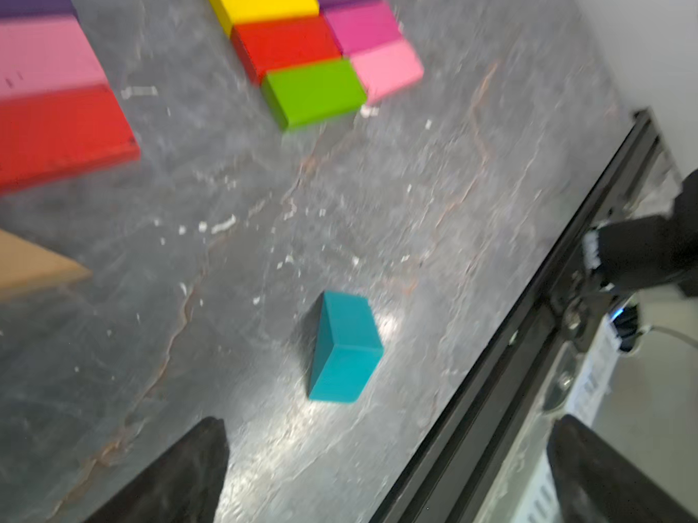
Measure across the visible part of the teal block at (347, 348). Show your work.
Actual span ≈ 3.7 cm
Edges: (315, 344), (382, 354)
Span in pixels = √((382 - 315)² + (354 - 344)²) = 68 px
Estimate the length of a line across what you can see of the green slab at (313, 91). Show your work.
Actual span ≈ 3.4 cm
Edges: (307, 65), (321, 120)
Span in pixels = √((321 - 307)² + (120 - 65)²) = 57 px
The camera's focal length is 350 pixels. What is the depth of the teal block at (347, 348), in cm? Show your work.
Depth = focal length · actual span / span in pixels = 350 · 3.7 / 68 = 19.0 cm
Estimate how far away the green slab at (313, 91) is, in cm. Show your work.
Depth = focal length · actual span / span in pixels = 350 · 3.4 / 57 = 20.9 cm
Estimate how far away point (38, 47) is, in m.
0.145
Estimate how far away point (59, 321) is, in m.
0.144
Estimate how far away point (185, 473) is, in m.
0.076
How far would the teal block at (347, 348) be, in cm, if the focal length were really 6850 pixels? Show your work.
Depth = focal length · actual span / span in pixels = 6850 · 3.7 / 68 = 372.7 cm
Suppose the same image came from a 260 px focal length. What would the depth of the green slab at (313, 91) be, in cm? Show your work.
Depth = focal length · actual span / span in pixels = 260 · 3.4 / 57 = 15.5 cm
